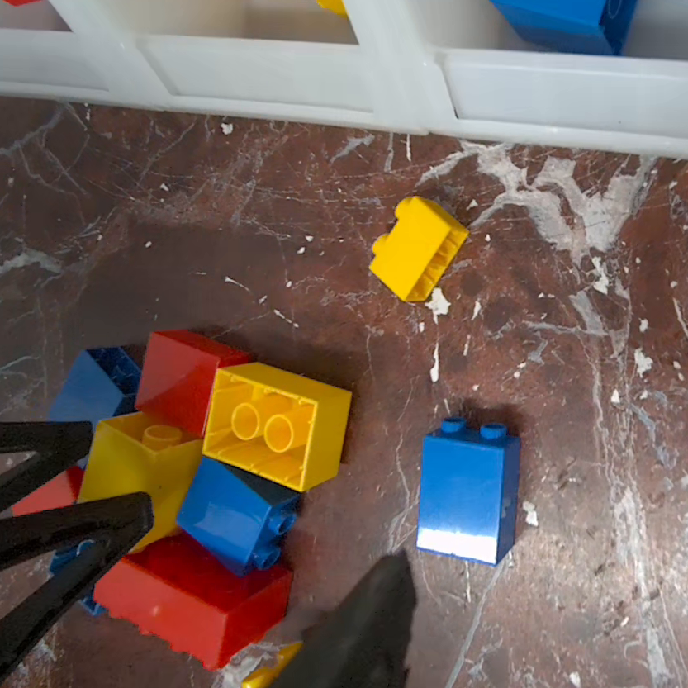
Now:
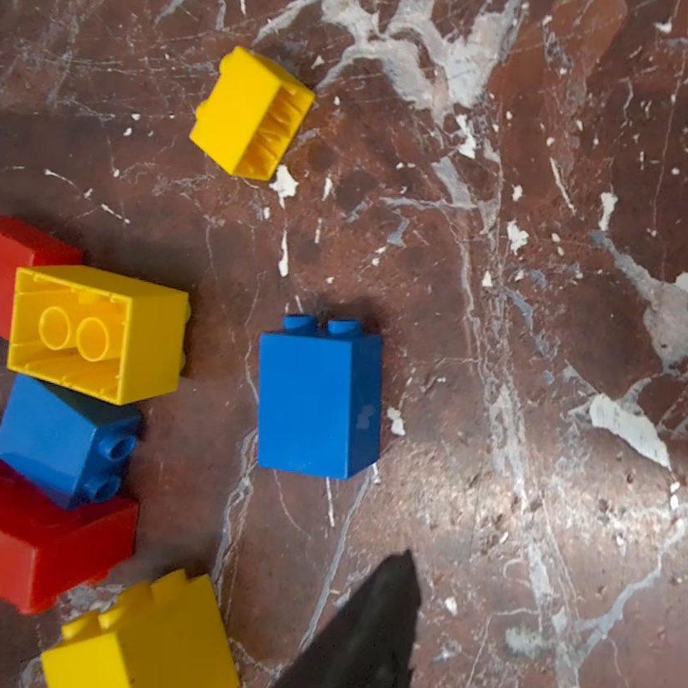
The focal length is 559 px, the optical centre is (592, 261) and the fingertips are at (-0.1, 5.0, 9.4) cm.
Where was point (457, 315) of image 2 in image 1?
[587, 424]
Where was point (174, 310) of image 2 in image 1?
[342, 408]
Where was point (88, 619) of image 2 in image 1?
[257, 675]
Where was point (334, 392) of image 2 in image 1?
[486, 490]
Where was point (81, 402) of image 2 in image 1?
[261, 485]
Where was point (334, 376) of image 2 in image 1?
[487, 476]
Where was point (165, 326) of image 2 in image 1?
[335, 422]
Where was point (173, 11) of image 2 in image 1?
[346, 154]
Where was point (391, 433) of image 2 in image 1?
[526, 523]
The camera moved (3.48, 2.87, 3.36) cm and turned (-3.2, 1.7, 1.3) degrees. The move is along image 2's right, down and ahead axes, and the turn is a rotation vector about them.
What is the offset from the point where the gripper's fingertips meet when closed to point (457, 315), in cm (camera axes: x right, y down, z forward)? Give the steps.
Match in image 1: (587, 424)
Lens distortion: small
With the camera's turn undone = (587, 424) rotated by (3.2, -1.7, -1.3) degrees = (574, 391)
Parallax in x = 574 − 457 = 117 px
Pixels from centre = 574 − 592 = -18 px
Depth = (focal length × move right − pixels from centre × move ahead) ÷ parallax = (559 × 3.48 − (-18) × 3.36) ÷ 117 = (1945.32 − (-60.48)) ÷ 117 = 2005.8 ÷ 117 = 17.1 cm
Right of the camera ≈ -4.2 cm
Down from the camera ≈ 1.5 cm
Offset = (right, down, depth) − fingertips = (-4.2, 1.5, 17.1) − (-0.1, 5.0, 9.4) = (-4.1, -3.5, 7.7) cm
Between the fingers? no
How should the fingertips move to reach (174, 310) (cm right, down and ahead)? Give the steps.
Match in image 1: (342, 408)
Lens distortion: small
With the camera's turn undone = (342, 408) rotated by (3.2, -1.7, -1.3) degrees = (328, 383)
Parallax in x = 328 − 174 = 154 px
Pixels from centre = 328 − 592 = -264 px
Depth = (focal length × move right − pixels from centre × move ahead) ÷ parallax = (559 × 3.48 − (-264) × 3.36) ÷ 154 = (1945.32 − (-887.04)) ÷ 154 = 2832.36 ÷ 154 = 18.4 cm
Right of the camera = (x − centre x) × depth ÷ focal length = (174 − 592) × 18.4 ÷ 559 = -13.8 cm
Down from the camera = (y − centre y) × depth ÷ focal length = (310 − 261) × 18.4 ÷ 559 = 1.6 cm
Offset = (right, down, depth) − fingertips = (-13.8, 1.6, 18.4) − (-0.1, 5.0, 9.4) = (-13.7, -3.4, 9.0) cm
Between the fingers? no
